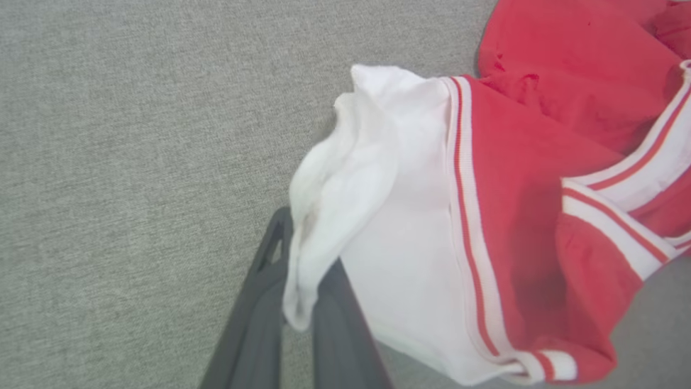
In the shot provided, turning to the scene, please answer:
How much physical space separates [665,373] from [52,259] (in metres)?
0.310

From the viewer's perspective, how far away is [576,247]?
13.7cm

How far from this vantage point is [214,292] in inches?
5.75

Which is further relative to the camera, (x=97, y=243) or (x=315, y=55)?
(x=315, y=55)

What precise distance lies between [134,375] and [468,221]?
156 mm

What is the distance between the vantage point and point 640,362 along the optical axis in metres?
0.192

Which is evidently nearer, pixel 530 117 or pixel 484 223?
pixel 484 223

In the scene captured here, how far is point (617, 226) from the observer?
0.468 ft

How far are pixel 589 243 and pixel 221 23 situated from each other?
206 millimetres

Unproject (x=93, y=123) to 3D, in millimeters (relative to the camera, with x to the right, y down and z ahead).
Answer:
(-122, -34, 155)

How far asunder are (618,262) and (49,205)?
0.773 ft

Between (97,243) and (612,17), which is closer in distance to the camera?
(97,243)

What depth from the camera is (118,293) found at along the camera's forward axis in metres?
0.137

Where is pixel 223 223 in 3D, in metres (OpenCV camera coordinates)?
(-0.056, 0.014, 0.155)

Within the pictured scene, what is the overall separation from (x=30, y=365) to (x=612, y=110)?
30.3 centimetres

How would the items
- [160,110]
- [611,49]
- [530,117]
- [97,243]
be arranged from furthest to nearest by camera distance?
[611,49], [530,117], [160,110], [97,243]

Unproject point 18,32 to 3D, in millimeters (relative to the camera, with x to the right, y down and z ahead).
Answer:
(-178, -89, 165)

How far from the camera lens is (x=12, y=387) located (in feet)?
0.389

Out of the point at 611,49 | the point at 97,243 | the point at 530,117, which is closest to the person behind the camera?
the point at 97,243

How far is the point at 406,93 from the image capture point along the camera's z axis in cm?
16.6

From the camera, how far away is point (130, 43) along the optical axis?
17.4 centimetres

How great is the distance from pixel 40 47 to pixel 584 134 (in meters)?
0.296

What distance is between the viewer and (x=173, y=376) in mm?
135
